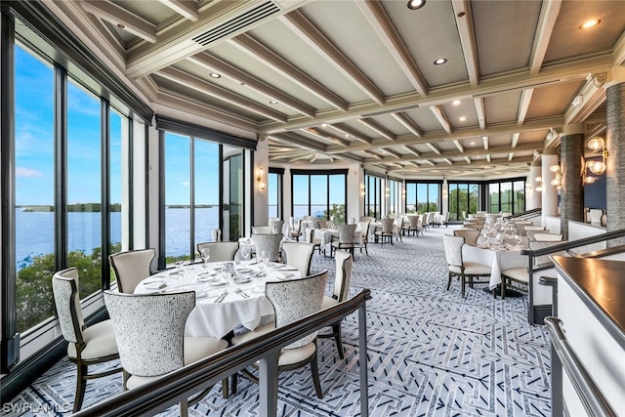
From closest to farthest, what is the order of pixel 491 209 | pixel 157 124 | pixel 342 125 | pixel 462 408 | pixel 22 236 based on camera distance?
pixel 462 408
pixel 22 236
pixel 157 124
pixel 342 125
pixel 491 209

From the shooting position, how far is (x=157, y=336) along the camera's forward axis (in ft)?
5.71

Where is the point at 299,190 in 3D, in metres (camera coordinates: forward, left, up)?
(14.27, 0.66, 0.88)

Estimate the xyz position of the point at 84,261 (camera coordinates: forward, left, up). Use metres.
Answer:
(3.60, 2.87, -0.66)

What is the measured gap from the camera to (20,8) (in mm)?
2238

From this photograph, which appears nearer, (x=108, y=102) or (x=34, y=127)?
(x=34, y=127)

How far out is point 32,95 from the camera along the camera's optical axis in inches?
110

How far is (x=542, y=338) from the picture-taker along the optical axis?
3.20m

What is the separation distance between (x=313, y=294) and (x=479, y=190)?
22.4m

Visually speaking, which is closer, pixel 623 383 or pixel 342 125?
pixel 623 383

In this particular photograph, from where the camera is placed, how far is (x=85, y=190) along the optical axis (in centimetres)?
360

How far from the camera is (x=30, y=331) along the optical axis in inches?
103

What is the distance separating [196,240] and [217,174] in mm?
1627

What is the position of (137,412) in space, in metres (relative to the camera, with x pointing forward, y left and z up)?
(0.69, 0.42, -0.49)

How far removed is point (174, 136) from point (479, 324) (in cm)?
610

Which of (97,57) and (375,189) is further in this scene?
(375,189)

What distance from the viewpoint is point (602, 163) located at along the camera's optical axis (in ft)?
18.0

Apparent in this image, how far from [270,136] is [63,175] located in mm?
5336

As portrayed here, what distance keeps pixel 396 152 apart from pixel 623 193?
8.11 meters

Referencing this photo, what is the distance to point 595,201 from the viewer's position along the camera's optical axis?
10750 mm

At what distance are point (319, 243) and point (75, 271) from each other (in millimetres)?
6109

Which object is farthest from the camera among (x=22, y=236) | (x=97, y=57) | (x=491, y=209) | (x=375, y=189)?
(x=491, y=209)

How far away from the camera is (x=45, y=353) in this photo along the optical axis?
267cm
